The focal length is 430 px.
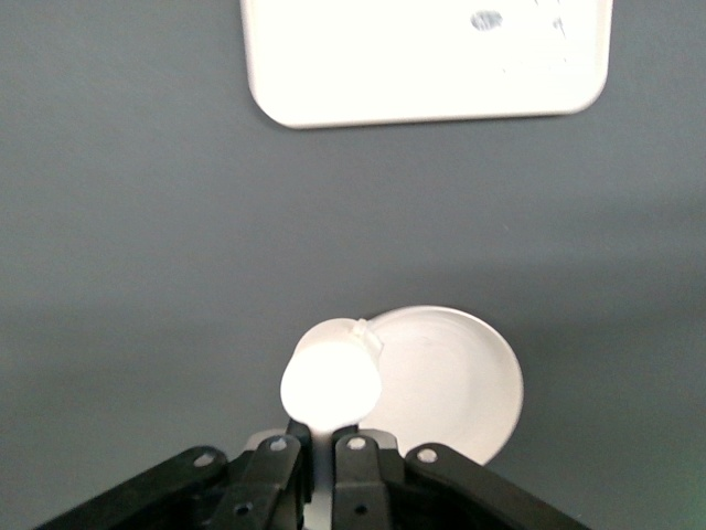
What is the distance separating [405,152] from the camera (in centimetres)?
38.6

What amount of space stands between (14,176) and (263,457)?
398mm

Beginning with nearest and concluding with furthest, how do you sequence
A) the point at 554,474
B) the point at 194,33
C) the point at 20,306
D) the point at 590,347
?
the point at 194,33 < the point at 20,306 < the point at 590,347 < the point at 554,474

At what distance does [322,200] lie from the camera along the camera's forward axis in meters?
0.391

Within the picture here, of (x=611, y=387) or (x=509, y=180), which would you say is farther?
(x=611, y=387)

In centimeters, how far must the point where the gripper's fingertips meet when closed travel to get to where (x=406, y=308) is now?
24.4

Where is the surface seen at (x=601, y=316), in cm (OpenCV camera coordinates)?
(25.0, 4.7, 43.2)

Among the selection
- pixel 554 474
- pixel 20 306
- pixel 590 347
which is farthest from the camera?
pixel 554 474

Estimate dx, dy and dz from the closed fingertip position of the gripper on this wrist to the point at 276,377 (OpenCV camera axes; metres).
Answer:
(-0.070, 0.045, 0.263)

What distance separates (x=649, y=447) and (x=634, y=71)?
1.291 feet

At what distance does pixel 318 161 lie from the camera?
383mm

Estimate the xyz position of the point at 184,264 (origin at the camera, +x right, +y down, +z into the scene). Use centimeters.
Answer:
(-16.0, -0.5, 39.6)

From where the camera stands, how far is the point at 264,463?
111 millimetres

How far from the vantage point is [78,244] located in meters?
0.387

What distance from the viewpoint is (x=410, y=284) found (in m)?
0.414

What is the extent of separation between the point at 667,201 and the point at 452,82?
24.0 centimetres

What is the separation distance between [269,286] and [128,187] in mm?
153

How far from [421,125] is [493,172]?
80 mm

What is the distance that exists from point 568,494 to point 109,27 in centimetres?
64.6

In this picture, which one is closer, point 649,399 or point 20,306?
point 20,306

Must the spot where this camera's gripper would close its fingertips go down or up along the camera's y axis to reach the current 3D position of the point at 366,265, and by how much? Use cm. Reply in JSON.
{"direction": "up", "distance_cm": 6.6}

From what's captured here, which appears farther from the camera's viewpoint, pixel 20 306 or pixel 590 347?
pixel 590 347

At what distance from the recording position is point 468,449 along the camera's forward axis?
0.438m

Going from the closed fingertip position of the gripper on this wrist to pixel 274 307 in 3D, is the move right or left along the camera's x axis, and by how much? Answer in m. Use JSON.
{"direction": "left", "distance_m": 0.069}

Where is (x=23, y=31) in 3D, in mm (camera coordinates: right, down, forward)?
(-270, -193, 346)

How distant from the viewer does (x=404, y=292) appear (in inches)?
16.34

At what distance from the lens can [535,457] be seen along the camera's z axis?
46.5 centimetres
